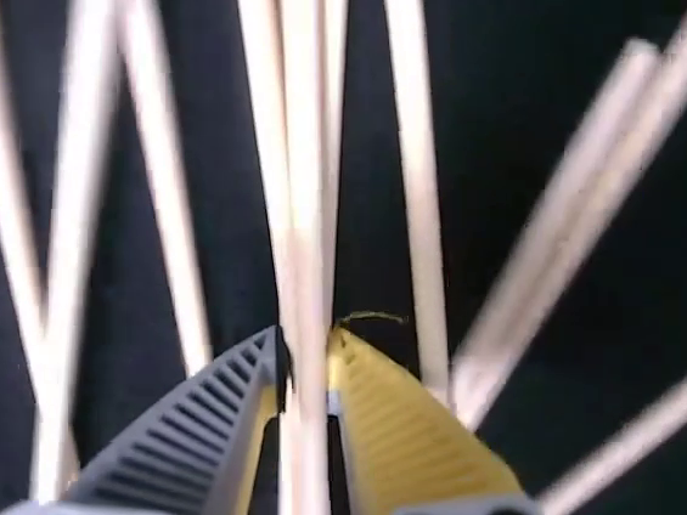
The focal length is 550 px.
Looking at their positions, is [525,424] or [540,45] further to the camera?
[525,424]

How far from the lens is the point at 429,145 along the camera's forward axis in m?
0.106

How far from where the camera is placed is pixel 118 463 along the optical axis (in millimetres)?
86

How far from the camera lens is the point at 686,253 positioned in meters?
0.117

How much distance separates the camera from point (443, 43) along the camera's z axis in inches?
3.86

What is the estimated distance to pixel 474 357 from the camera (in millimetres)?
128

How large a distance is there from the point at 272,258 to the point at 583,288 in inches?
2.66

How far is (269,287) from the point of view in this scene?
129 mm

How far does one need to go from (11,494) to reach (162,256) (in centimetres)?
9.4

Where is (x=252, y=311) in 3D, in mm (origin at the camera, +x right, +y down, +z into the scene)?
(-22, 13, 133)

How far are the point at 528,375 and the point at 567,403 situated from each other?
1.3 centimetres

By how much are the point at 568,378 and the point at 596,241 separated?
0.035 meters

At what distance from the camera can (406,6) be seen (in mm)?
95

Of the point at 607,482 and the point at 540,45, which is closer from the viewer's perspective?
the point at 540,45

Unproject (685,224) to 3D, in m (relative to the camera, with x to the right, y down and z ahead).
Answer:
(0.068, -0.007, 0.114)

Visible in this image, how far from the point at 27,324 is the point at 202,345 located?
42 millimetres

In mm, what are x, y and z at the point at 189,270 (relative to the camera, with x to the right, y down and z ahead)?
(-36, 3, 127)

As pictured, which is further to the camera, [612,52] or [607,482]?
[607,482]

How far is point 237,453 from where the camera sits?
0.307ft

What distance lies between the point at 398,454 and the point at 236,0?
8.6cm

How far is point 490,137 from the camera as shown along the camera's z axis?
0.106m
